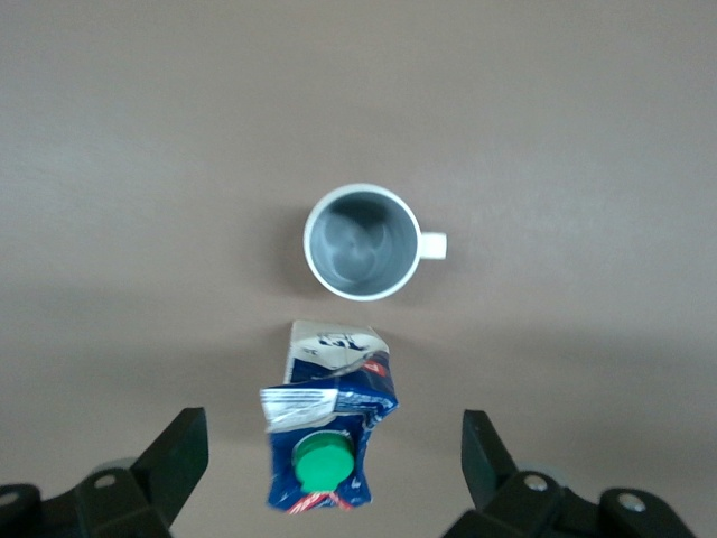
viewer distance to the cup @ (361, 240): 39.4 cm
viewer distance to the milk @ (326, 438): 21.4 cm
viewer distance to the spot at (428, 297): 40.5 cm
